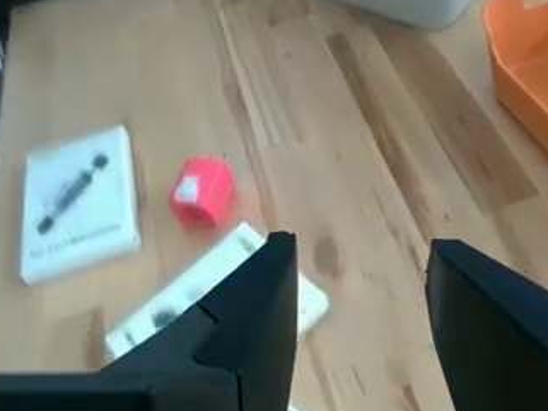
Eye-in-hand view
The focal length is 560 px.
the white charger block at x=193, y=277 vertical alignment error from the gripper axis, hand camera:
144 millimeters down
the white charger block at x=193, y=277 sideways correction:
92 millimeters left
